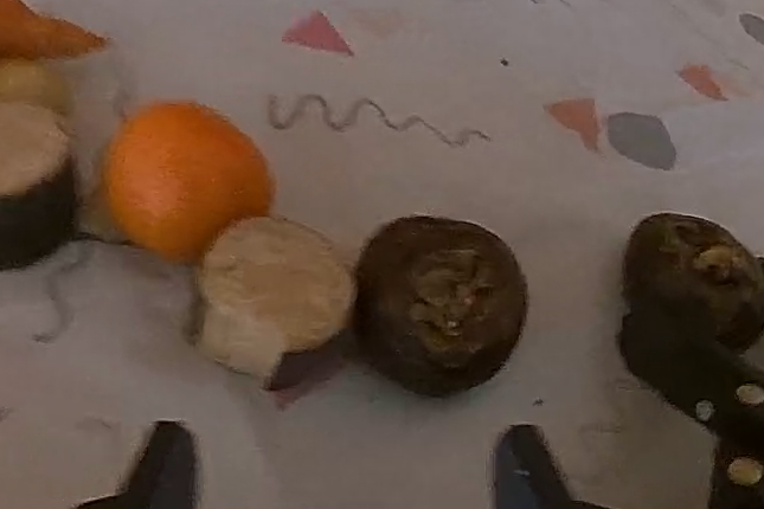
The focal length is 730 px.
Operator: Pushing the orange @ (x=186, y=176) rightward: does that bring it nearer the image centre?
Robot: yes
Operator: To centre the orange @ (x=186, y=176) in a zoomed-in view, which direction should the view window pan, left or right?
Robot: left
